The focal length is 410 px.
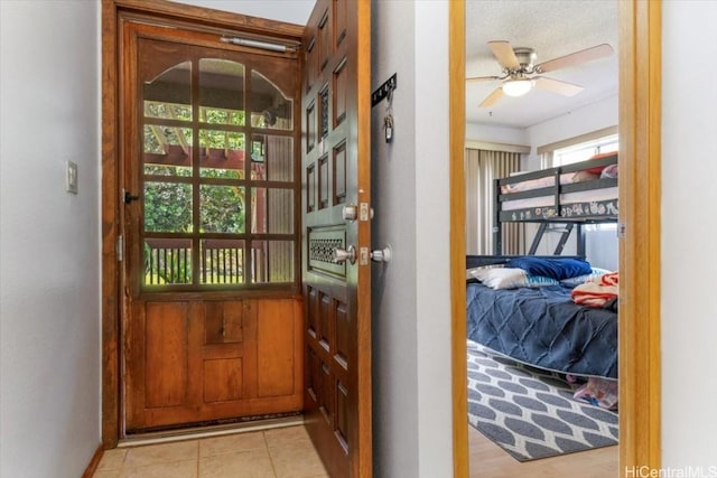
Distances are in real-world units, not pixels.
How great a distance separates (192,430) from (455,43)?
87.5 inches

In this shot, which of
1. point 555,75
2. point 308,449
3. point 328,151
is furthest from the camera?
point 555,75

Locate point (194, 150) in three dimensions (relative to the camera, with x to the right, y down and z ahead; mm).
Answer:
(-891, -481, 2238)

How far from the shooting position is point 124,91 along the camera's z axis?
2.12 m

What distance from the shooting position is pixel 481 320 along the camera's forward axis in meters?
3.45

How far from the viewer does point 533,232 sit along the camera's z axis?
5918 mm

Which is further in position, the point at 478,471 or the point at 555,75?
the point at 555,75

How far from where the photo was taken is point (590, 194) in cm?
356

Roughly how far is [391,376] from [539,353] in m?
1.80

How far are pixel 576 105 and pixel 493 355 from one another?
3475mm

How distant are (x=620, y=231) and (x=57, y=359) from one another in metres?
1.87

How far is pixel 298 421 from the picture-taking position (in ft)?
7.67

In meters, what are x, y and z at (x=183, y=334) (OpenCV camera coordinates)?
(-0.94, 0.51, 2.21)

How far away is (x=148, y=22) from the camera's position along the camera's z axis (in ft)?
7.08

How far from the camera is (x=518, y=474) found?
183 centimetres

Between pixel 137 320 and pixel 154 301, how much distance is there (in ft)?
0.40

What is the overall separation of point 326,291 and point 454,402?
2.36ft

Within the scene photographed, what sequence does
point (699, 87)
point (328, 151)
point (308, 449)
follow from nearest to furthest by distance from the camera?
point (699, 87), point (328, 151), point (308, 449)

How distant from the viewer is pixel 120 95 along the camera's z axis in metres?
2.09

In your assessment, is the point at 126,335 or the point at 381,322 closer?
the point at 381,322

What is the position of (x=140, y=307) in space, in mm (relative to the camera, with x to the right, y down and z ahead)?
(-1137, 357, 2150)

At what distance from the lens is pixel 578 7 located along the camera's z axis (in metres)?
2.89

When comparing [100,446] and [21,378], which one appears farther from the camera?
[100,446]
